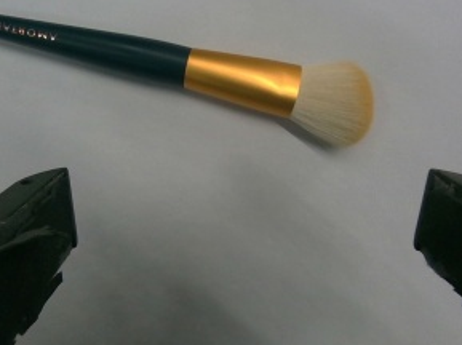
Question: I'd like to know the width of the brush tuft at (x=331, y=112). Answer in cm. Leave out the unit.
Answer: 2.9

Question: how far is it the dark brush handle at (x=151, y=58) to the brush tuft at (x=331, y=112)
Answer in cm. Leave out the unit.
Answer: 7.6

